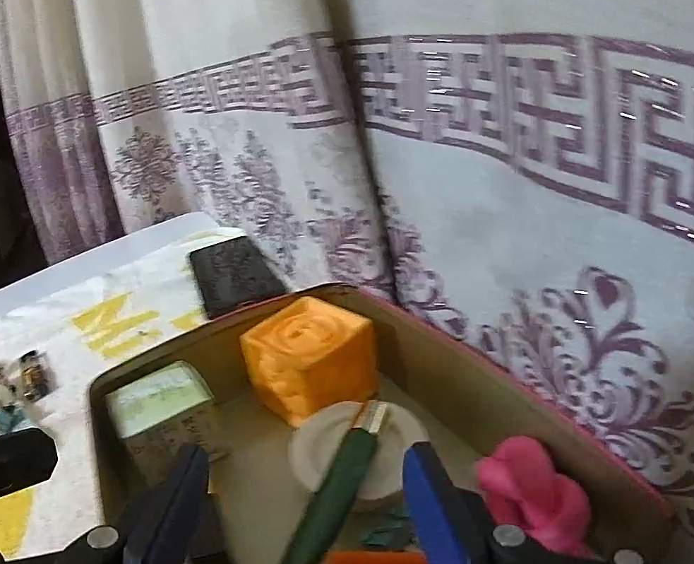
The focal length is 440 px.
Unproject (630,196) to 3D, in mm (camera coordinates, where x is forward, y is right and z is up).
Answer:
(100, 78, 26)

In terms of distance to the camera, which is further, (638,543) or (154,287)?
(154,287)

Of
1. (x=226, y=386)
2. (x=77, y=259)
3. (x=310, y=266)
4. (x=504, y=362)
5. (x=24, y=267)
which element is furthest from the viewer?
(x=24, y=267)

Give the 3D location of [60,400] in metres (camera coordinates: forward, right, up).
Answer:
(0.280, -0.227, -0.088)

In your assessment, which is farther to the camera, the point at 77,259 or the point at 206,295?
the point at 77,259

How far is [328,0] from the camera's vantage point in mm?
199

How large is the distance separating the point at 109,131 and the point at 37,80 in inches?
8.45

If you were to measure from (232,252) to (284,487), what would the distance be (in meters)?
0.32

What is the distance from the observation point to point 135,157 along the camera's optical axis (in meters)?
0.65

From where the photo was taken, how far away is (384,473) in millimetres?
182

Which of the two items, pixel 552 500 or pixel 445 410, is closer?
pixel 552 500

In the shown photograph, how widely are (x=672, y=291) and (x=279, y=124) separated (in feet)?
0.92

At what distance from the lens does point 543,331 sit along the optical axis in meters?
0.15

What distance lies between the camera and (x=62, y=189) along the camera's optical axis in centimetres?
68.4

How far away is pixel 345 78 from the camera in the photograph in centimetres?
20.5

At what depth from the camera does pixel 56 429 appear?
0.25 meters

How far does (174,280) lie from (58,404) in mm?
200

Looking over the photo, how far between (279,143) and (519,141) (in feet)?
0.74

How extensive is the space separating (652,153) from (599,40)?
0.105ft

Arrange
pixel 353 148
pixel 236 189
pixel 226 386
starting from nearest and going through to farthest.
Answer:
pixel 353 148 → pixel 226 386 → pixel 236 189

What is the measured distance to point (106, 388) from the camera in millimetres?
211

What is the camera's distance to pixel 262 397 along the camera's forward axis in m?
0.25

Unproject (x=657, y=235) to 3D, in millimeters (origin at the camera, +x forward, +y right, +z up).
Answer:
(97, 86, 16)
